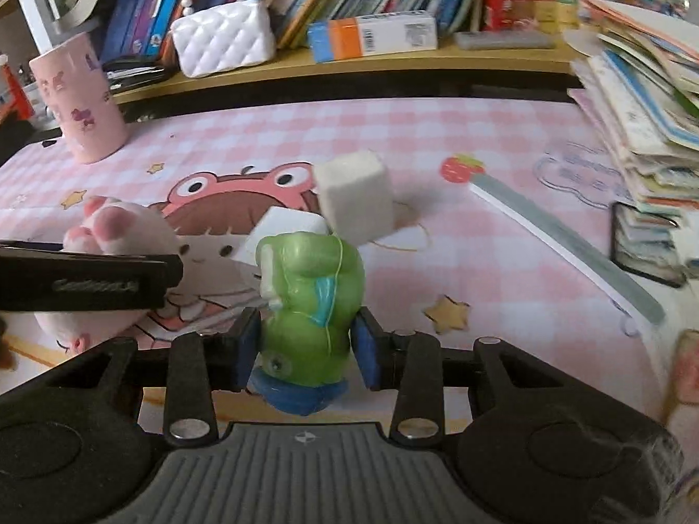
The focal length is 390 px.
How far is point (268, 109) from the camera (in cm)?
45.4
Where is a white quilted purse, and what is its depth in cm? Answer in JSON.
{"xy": [231, 36], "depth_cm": 44.3}
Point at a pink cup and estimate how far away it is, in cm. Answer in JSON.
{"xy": [70, 76], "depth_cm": 38.9}
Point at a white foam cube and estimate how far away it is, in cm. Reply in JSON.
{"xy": [353, 184], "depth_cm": 22.8}
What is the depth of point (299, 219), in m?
0.247
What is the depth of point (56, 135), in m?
0.629
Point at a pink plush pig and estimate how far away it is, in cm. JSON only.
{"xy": [115, 228], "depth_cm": 19.6}
